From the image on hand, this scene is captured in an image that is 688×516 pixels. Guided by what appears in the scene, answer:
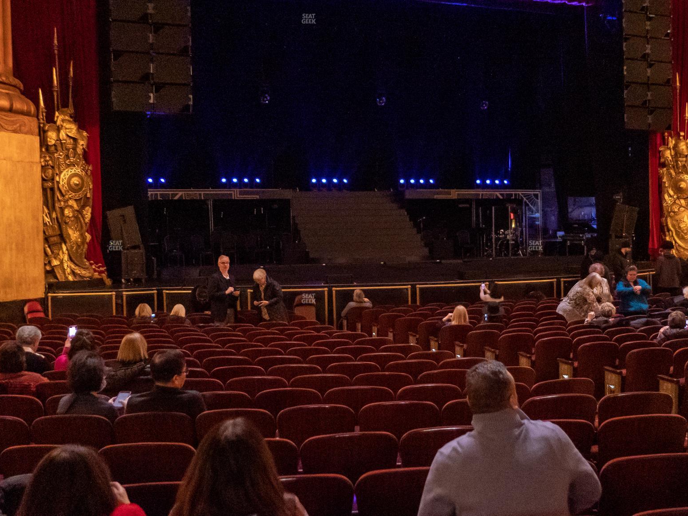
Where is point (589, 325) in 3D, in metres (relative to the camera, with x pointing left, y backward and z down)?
(-2.72, -8.70, 0.75)

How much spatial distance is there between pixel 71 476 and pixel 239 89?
74.6 ft

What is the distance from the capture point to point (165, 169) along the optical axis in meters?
23.4

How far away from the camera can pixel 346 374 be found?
6.23m

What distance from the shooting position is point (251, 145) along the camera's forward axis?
2457 centimetres

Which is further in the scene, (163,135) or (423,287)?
(163,135)

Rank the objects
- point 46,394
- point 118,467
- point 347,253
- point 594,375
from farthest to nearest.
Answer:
1. point 347,253
2. point 594,375
3. point 46,394
4. point 118,467

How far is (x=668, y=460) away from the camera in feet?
10.2

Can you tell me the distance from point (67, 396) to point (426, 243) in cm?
1791

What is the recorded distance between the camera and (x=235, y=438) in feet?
7.70

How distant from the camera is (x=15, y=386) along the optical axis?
563 cm

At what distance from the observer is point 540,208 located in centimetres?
2429

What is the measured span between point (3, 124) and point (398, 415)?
11.4m

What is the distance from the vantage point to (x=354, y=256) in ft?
69.2

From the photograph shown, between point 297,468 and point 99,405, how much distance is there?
1447 millimetres

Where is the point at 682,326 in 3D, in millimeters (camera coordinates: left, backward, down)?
(-3137, -7217, 635)

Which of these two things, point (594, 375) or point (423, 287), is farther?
point (423, 287)

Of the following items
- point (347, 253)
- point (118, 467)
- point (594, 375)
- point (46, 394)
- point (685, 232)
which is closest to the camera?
point (118, 467)

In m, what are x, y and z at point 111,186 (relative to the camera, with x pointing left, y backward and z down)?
(4.65, -16.62, -1.44)

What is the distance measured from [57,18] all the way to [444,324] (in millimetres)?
10668

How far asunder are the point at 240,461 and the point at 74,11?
15638mm

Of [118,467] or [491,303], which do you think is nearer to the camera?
[118,467]

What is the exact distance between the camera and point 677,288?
1363cm
